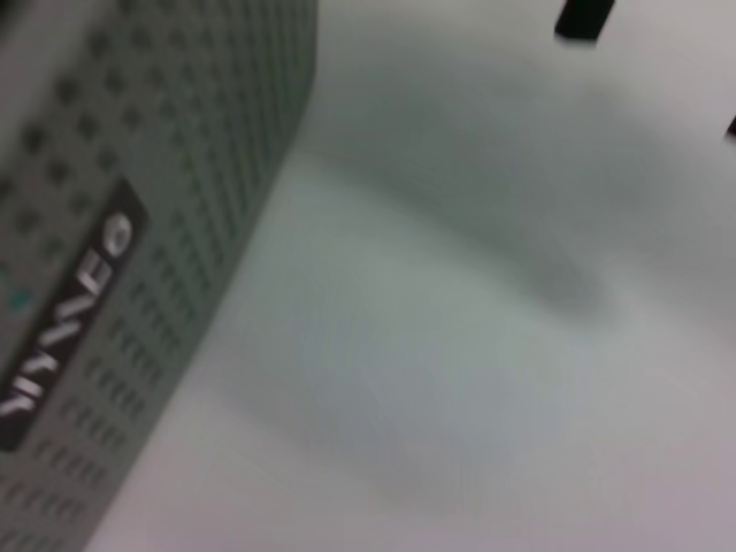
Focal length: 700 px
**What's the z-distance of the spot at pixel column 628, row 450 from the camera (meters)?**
Close to 0.240 meters.

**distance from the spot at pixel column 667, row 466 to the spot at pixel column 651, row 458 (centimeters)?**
Approximately 0.6 centimeters.

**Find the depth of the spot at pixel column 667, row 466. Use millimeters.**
I'd estimate 239 millimeters.

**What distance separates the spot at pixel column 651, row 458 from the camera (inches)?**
The camera is 9.4 inches from the spot at pixel column 651, row 458.

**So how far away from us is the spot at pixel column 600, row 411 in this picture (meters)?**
0.245 meters from the camera.

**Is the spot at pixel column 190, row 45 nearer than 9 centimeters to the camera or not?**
no

